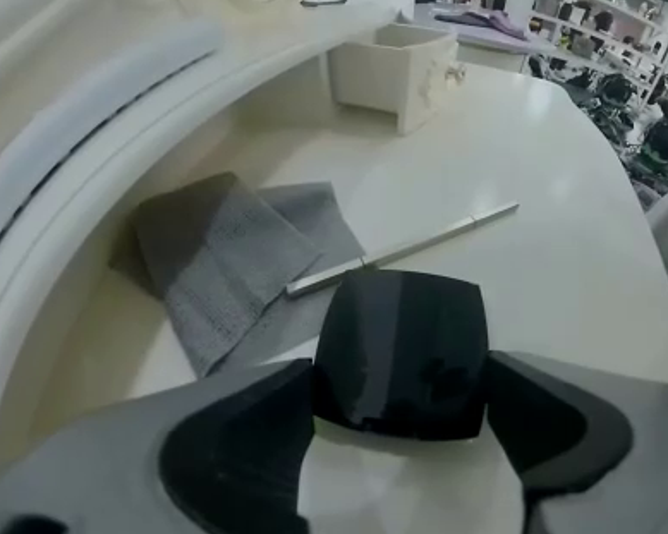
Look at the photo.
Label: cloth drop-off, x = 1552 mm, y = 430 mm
Is it the case that the spot at pixel [437, 95] lies farther from the camera than the spot at pixel [177, 81]? Answer yes or no.
yes
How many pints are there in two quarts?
Four pints.
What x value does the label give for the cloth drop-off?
The label gives an x value of 1552 mm.
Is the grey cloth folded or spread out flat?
It's folded.
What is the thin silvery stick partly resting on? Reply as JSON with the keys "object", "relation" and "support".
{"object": "thin silvery stick", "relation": "on", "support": "grey cloth"}
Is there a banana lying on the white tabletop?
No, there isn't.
Is it more than 4 cm from the camera to the spot seen at [399, 354]? Answer yes or no.
yes
